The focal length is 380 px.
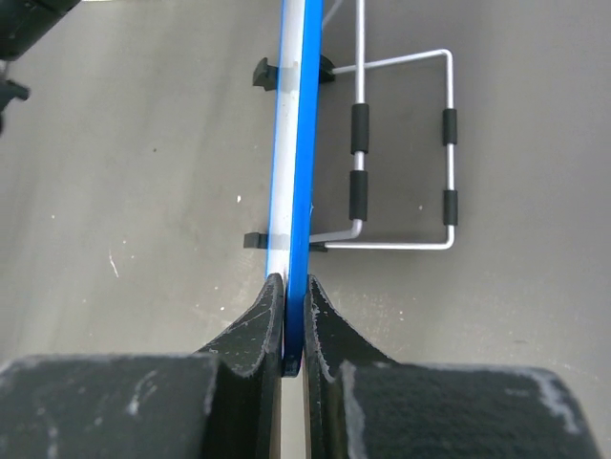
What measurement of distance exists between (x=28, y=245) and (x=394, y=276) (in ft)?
1.547

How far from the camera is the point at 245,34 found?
36.4cm

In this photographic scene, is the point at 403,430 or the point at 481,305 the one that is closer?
the point at 403,430

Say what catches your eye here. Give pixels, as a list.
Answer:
- wire stand (401, 153)

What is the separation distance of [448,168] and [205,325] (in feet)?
0.866

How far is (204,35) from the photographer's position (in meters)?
0.384

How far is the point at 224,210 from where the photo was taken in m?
0.365

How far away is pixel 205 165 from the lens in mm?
376

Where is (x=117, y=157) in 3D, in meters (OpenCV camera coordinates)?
(-0.215, -0.086, 0.426)

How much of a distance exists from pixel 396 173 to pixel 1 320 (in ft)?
1.796

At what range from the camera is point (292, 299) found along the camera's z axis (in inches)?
4.58

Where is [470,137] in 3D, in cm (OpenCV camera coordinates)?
(12.4, -7.2, 28.1)

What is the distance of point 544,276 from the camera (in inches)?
10.16

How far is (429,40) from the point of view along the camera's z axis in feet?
0.969

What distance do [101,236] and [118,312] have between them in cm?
9.0

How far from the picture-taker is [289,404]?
3.53 inches

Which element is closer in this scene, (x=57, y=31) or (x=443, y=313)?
(x=443, y=313)
